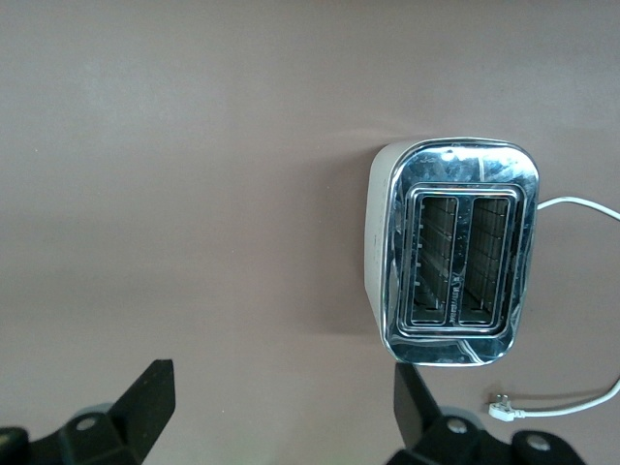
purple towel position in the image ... Can't see any purple towel.
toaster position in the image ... 452,254
